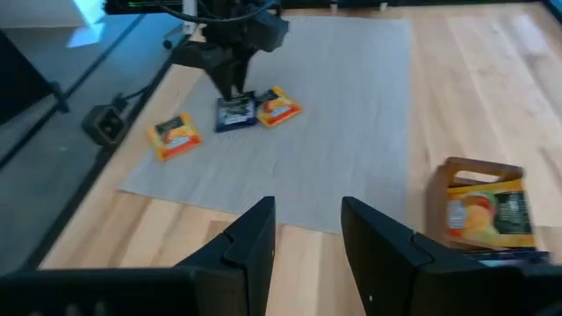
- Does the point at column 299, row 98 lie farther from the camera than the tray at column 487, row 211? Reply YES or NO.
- YES
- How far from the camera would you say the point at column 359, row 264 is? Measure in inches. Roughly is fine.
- 3 in
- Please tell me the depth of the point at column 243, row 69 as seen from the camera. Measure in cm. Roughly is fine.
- 43 cm
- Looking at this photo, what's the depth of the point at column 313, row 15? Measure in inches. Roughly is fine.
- 25 in
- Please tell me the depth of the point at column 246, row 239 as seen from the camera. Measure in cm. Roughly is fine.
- 7 cm
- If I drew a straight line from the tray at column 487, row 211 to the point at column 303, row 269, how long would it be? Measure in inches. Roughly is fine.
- 7 in
